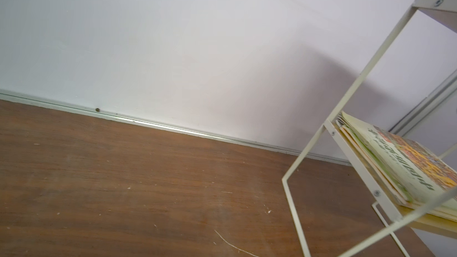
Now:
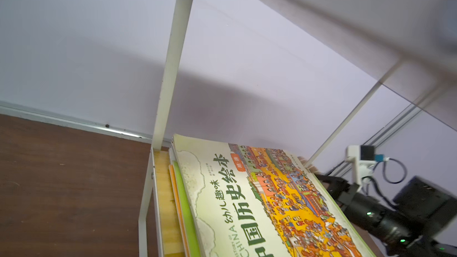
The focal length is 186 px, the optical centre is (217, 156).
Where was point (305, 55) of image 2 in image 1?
[317, 6]
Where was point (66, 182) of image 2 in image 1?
[36, 162]
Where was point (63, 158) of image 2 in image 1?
[40, 138]
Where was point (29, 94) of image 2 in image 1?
[10, 74]
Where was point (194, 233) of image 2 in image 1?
moved
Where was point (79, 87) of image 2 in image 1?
[60, 64]
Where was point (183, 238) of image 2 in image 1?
moved
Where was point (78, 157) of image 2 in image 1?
[57, 137]
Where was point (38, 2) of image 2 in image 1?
out of view
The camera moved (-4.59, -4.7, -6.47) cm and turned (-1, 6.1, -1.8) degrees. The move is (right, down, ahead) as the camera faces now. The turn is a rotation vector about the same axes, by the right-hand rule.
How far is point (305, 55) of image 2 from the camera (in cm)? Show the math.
Same point in image 1: (317, 6)
Lens distortion: small, but non-square pixels can throw off triangulation
Depth by eye ≈ 42.7 cm
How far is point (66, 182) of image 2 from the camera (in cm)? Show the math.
Same point in image 1: (36, 162)
Lens distortion: small
Without the rotation = (36, 162) rotated by (1, -6.1, 1.8) degrees = (-7, 153)
Disparity in x = -7 − 66 = -73 px
Pixels from centre = -7 − 217 = -224 px
Depth = (focal length × move right − pixels from centre × move ahead) / disparity = (186 × (-4.59) − (-224) × (-6.47)) / (-73) = (-853.74 − 1449.28) / (-73) = -2303.02 / (-73) = 31.5 cm
